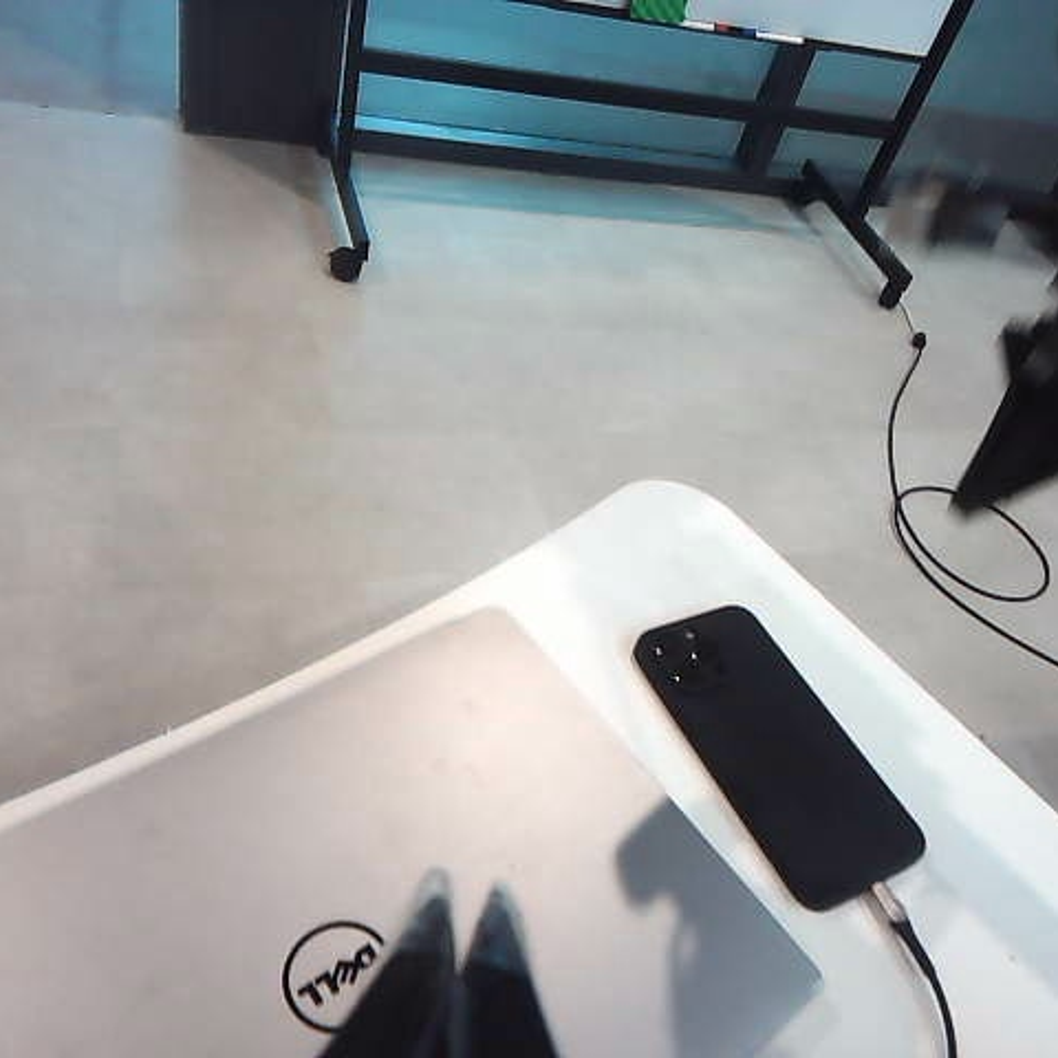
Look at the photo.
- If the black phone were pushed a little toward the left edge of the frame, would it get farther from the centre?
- no
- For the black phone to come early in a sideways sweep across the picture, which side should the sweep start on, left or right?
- right
